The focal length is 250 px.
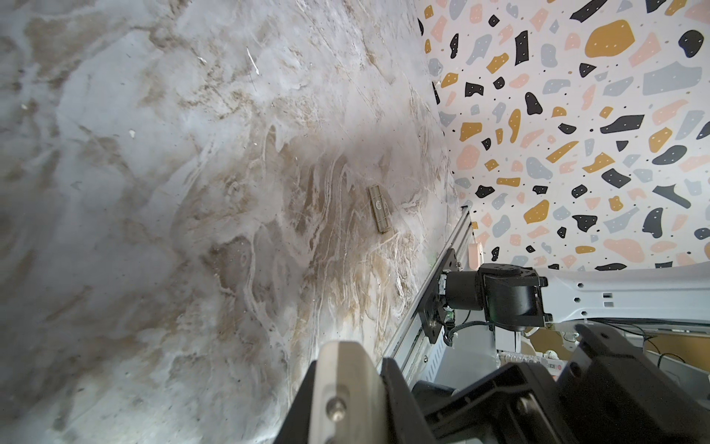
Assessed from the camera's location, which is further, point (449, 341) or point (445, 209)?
point (445, 209)

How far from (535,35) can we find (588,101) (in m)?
0.165

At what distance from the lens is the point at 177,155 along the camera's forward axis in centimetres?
15.4

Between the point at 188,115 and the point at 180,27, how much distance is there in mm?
56

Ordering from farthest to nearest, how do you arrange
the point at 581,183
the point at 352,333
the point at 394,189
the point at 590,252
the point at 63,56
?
the point at 590,252, the point at 581,183, the point at 394,189, the point at 352,333, the point at 63,56

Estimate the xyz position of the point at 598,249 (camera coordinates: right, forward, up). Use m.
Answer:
(0.579, 0.580, -0.033)

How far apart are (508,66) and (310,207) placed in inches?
22.93

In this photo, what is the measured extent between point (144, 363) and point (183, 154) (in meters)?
0.114

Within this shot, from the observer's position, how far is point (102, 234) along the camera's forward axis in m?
0.125

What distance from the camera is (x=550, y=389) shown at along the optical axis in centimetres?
12.0

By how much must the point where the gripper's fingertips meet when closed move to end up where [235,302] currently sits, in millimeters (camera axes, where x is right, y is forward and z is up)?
(-79, 78, 7)

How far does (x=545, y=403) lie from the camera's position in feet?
0.371

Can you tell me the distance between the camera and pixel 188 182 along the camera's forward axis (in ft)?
0.515

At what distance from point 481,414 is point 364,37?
409 mm

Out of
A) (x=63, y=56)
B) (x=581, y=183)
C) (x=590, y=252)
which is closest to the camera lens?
(x=63, y=56)

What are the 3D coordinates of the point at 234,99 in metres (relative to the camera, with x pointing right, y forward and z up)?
(-0.087, 0.187, 0.094)

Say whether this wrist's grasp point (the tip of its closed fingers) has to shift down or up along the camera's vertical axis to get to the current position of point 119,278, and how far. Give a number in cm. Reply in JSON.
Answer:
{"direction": "up", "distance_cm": 2.9}

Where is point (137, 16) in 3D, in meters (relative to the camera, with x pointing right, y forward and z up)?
(-0.124, 0.146, 0.118)

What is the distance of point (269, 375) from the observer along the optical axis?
7.30 inches

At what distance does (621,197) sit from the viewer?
1.734ft

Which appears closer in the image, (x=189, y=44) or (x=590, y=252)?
(x=189, y=44)

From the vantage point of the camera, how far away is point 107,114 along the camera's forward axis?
13.1 cm

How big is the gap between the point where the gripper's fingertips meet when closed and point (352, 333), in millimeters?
175

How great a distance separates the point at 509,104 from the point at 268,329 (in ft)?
2.170

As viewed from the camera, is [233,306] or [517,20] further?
[517,20]

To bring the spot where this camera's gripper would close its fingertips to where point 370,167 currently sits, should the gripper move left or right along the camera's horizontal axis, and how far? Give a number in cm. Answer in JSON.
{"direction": "right", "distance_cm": 2.7}

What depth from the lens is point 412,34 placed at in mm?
494
